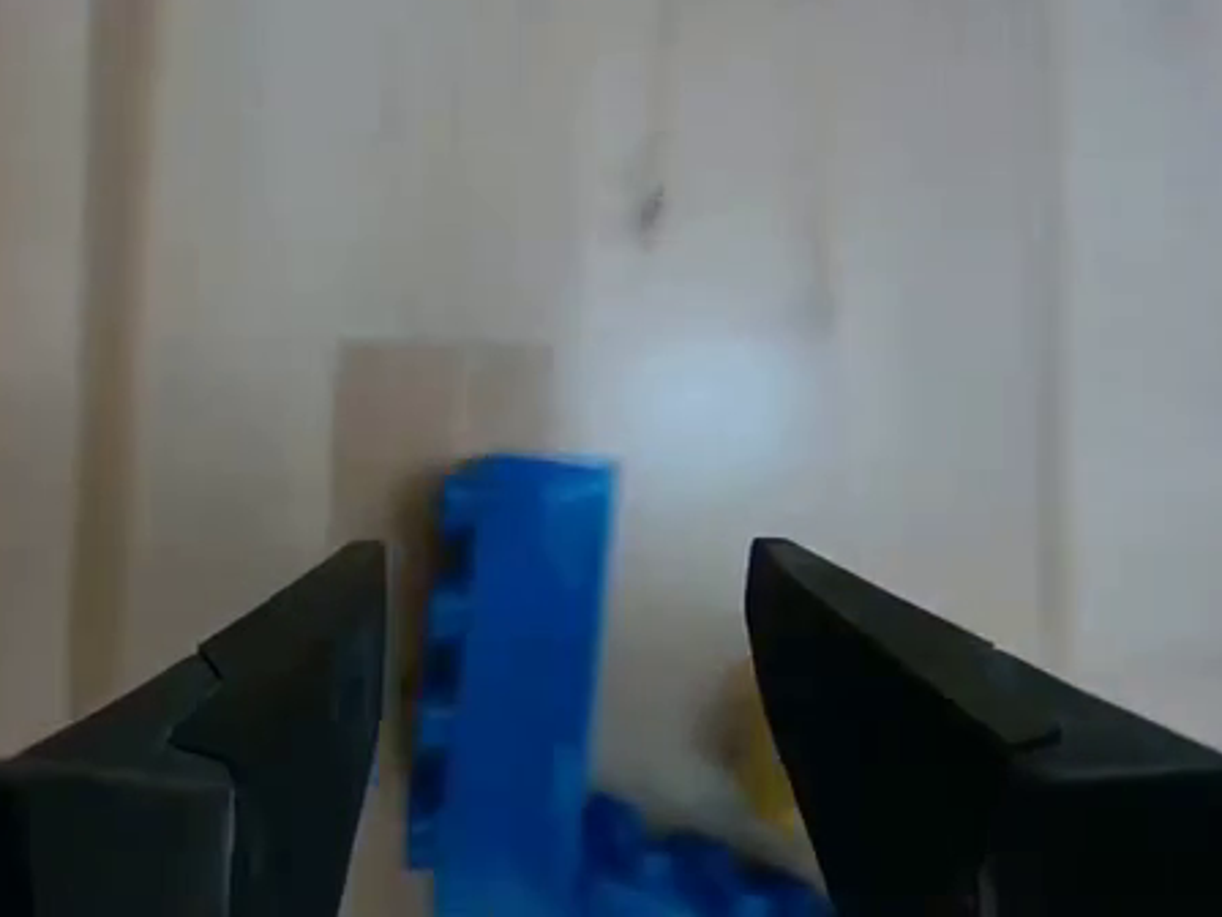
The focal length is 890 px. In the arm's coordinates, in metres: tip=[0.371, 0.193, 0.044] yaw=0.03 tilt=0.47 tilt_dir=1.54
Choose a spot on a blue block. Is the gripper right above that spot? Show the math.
Blue block: at (516, 599)
Spot straight below the gripper: (557, 574)
Gap right in the picture ~ -0.006 m
Gap up in the picture ~ -0.004 m
Picture right, in the arm's axes = (cos(yaw), sin(yaw)) = (cos(0.03), sin(0.03)) = (1.000, 0.030)
Picture up, in the arm's axes = (-sin(yaw), cos(yaw)) = (-0.030, 1.000)
Move = gap right * picture right + gap up * picture up = -0.006 * (1.000, 0.030) + (-0.004) * (-0.030, 1.000) = (-0.006, -0.004) m
Goal = tip + move = (0.371, 0.193) + (-0.006, -0.004) = (0.365, 0.189) m
Length of the move = sqrt((-0.006)**2 + (-0.004)**2) = 0.007 m
Lined up (within 0.02 m)? 0.007 < 0.02, so yes
